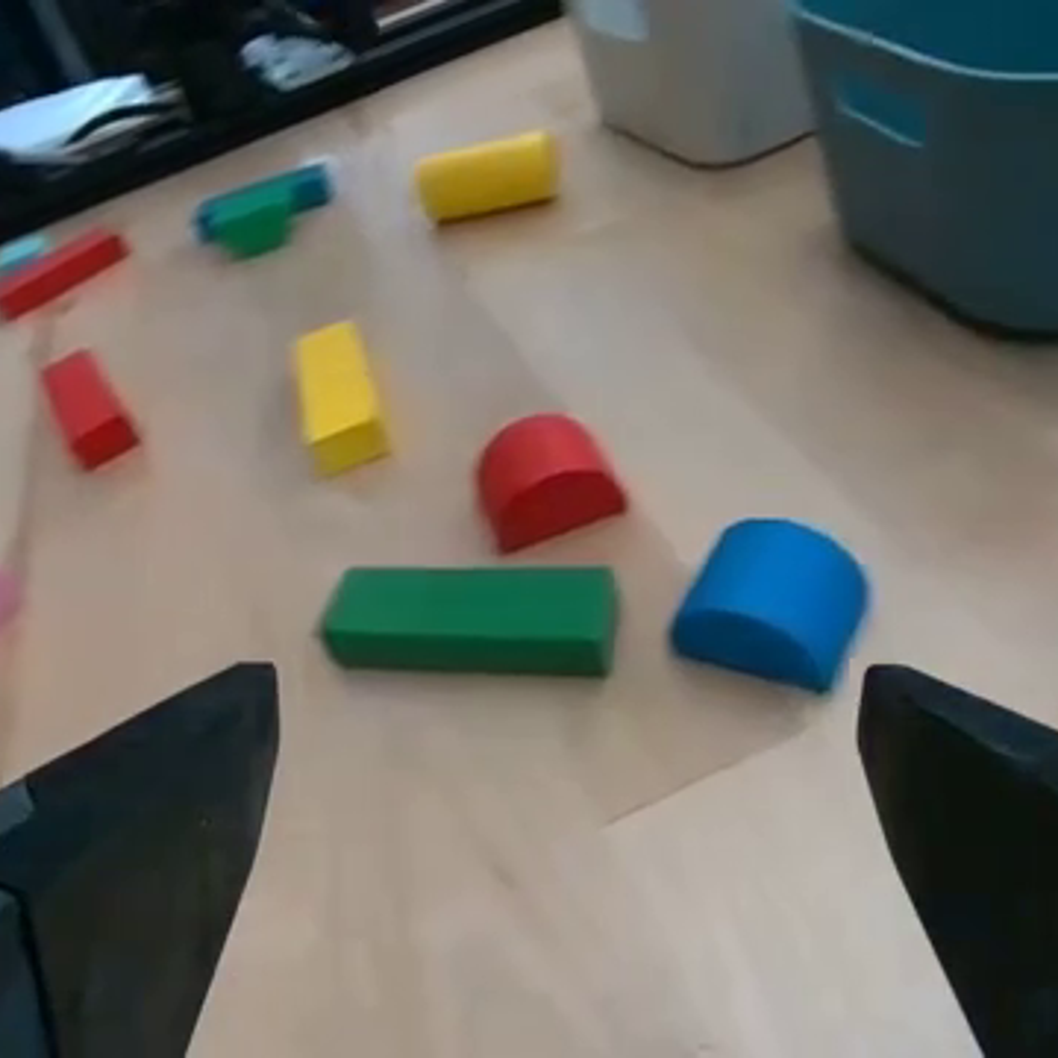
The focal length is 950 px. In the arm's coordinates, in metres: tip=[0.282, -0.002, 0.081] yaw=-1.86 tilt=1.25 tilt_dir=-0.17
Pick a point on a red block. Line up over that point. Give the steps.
Red block: pixel (548, 483)
Spot straight below the gripper: (708, 1008)
Gap right in the picture ≈ -0.014 m
Gap up in the picture ≈ 0.129 m
Picture right, in the arm's axes = (cos(yaw), sin(yaw)) = (cos(-1.86), sin(-1.86)) = (-0.285, -0.958)
Picture up, in the arm's axes = (-sin(yaw), cos(yaw)) = (0.958, -0.285)
Move = gap right · picture right + gap up · picture up = -0.014 · (-0.285, -0.958) + 0.129 · (0.958, -0.285) = (0.128, -0.023) m
Goal = tip + move = (0.282, -0.002) + (0.128, -0.023) = (0.410, -0.025) m
Length of the move = √(0.128² + (-0.023)²) = 0.130 m
Lined up to begin with (within 0.02 m)? 0.130 ≥ 0.02, so no
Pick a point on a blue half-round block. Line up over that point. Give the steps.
Blue half-round block: pixel (771, 615)
Spot straight below the gripper: (708, 1008)
Gap right in the picture ≈ 0.029 m
Gap up in the picture ≈ 0.069 m
Picture right, in the arm's axes = (cos(yaw), sin(yaw)) = (cos(-1.86), sin(-1.86)) = (-0.285, -0.958)
Picture up, in the arm's axes = (-sin(yaw), cos(yaw)) = (0.958, -0.285)
Move = gap right · picture right + gap up · picture up = 0.029 · (-0.285, -0.958) + 0.069 · (0.958, -0.285) = (0.058, -0.047) m
Goal = tip + move = (0.282, -0.002) + (0.058, -0.047) = (0.340, -0.049) m
Length of the move = √(0.058² + (-0.047)²) = 0.075 m
Lined up to begin with (within 0.02 m)? 0.075 ≥ 0.02, so no
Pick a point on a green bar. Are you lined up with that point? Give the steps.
Green bar: pixel (509, 618)
Spot straight below the gripper: (708, 1008)
Gap right in the picture ≈ -0.027 m
Gap up in the picture ≈ 0.089 m
Picture right, in the arm's axes = (cos(yaw), sin(yaw)) = (cos(-1.86), sin(-1.86)) = (-0.285, -0.958)
Picture up, in the arm's axes = (-sin(yaw), cos(yaw)) = (0.958, -0.285)
Move = gap right · picture right + gap up · picture up = -0.027 · (-0.285, -0.958) + 0.089 · (0.958, -0.285) = (0.093, 0.001) m
Goal = tip + move = (0.282, -0.002) + (0.093, 0.001) = (0.375, -0.001) m
Length of the move = √(0.093² + 0.001²) = 0.093 m
Lined up (within 0.02 m)? 0.093 ≥ 0.02, so no
